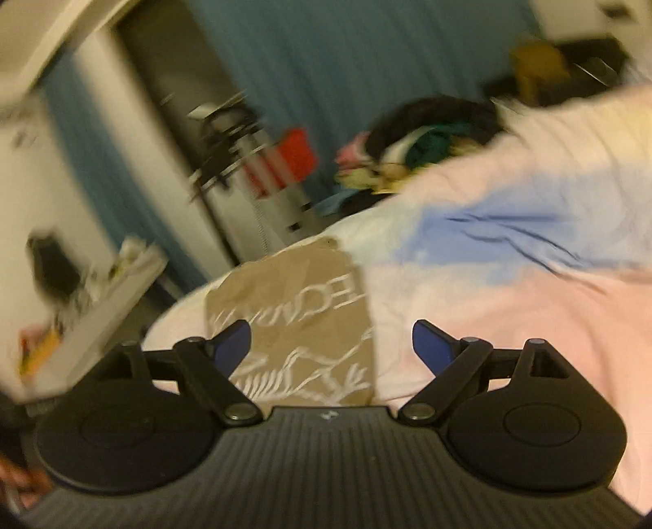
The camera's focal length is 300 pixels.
How much further from the camera does the shelf seen at 114,301 appear to be than the shirt seen at 294,322? Answer: The depth offset of the shelf seen at 114,301 relative to the shirt seen at 294,322 is 87.8 cm.
Which is closest to the camera between the spot at pixel 200,38 and the spot at pixel 342,368? Answer: Comparing the spot at pixel 200,38 and the spot at pixel 342,368, the smaller distance from the camera belongs to the spot at pixel 342,368.
What is the direct line distance between the spot at pixel 325,279 and the shelf seen at 114,301? Answer: The real-world distance between the spot at pixel 325,279 and the shelf seen at 114,301 is approximately 142.0 cm.
The spot at pixel 87,204 — depth? Answer: The camera sees the spot at pixel 87,204 at a depth of 173.3 cm.
